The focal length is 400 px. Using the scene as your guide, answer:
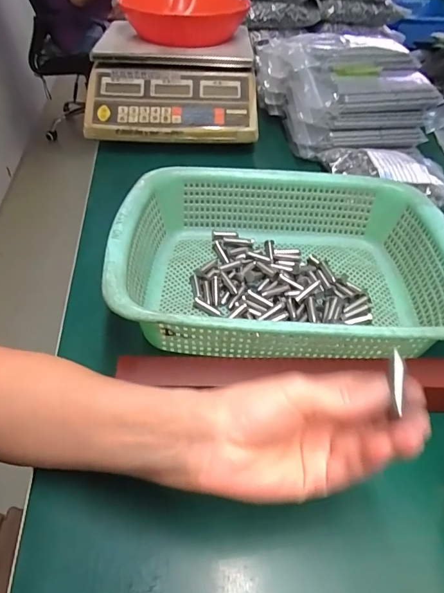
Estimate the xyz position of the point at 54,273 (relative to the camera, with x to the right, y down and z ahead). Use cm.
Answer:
(-71.9, -9.8, 170.5)

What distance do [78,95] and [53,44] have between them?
13.54 inches

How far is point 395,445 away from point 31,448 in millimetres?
216

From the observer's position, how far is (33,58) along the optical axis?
168.0 centimetres

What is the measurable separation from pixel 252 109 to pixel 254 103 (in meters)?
0.011

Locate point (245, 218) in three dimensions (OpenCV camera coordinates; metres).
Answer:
(0.026, -0.088, 0.449)

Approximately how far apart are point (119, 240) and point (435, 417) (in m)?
0.292

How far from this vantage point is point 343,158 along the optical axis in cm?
54.9

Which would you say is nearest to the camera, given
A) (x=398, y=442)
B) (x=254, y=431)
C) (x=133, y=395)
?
(x=398, y=442)

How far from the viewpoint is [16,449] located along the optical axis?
259 millimetres

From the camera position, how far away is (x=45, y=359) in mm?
287

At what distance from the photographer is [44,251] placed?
1697mm

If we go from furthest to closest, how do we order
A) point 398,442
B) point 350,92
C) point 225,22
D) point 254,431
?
point 225,22 → point 350,92 → point 254,431 → point 398,442

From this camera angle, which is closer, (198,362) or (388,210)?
(198,362)

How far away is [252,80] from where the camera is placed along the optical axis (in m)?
0.591

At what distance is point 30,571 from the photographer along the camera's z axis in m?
0.234

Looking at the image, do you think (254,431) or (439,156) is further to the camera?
(439,156)

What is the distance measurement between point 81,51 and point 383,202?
175.3 centimetres

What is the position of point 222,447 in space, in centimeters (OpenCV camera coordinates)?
(0.0, 7.8, 20.3)

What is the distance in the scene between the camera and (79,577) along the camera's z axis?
0.235 metres

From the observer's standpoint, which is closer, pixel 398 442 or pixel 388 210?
pixel 398 442

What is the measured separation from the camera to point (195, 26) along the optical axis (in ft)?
1.859

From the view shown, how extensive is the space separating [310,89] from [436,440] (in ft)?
1.592
